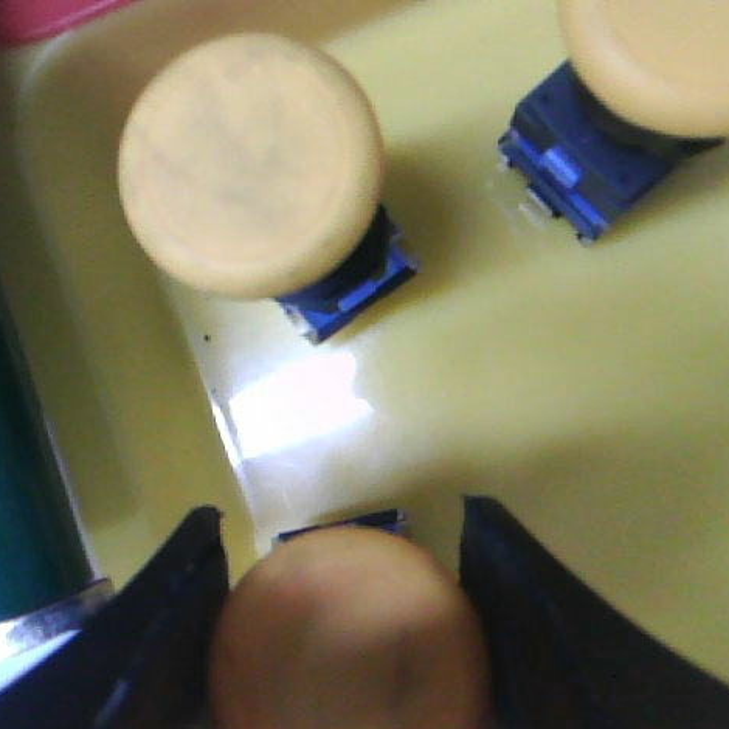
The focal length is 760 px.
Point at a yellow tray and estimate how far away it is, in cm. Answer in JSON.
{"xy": [633, 386], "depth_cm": 17.4}
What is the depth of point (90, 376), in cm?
15.8
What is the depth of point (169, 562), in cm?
9.6
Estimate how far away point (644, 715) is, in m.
0.063
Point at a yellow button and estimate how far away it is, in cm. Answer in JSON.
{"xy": [252, 151], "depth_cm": 10.7}
